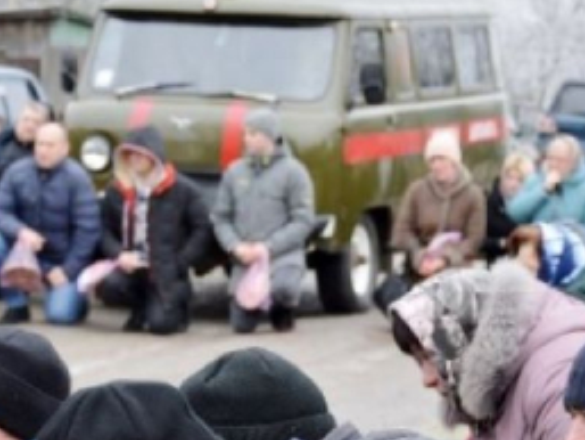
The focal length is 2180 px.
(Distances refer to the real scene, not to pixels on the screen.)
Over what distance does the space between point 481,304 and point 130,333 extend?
36.2 ft

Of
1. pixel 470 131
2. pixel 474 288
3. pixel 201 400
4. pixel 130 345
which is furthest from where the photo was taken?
pixel 470 131

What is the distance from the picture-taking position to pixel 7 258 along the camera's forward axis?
16391 mm

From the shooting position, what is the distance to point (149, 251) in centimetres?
1615

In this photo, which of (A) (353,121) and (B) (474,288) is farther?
(A) (353,121)

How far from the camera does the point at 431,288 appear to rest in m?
5.57

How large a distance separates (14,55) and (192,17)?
1506 cm

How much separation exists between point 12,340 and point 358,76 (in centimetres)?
1361

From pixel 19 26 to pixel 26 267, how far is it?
59.1 feet

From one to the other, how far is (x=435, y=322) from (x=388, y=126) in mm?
13119

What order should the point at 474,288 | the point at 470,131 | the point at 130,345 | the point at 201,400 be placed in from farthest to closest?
the point at 470,131, the point at 130,345, the point at 474,288, the point at 201,400

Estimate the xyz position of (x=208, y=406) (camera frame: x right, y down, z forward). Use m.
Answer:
(-0.16, 0.36, 4.18)

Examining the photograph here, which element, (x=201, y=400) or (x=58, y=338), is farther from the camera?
(x=58, y=338)

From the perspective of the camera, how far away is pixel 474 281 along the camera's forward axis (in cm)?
551

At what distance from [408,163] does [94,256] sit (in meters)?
3.58

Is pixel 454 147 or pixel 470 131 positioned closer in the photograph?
pixel 454 147

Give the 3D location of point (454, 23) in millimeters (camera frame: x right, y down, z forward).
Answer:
(1546, -1872, 20857)

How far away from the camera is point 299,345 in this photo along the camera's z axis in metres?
16.1

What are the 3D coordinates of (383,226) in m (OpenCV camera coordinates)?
(0.79, 0.06, 18.90)

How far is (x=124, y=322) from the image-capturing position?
16977 millimetres

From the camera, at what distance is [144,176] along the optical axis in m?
16.1

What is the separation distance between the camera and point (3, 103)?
20646 mm

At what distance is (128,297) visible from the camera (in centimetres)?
1659
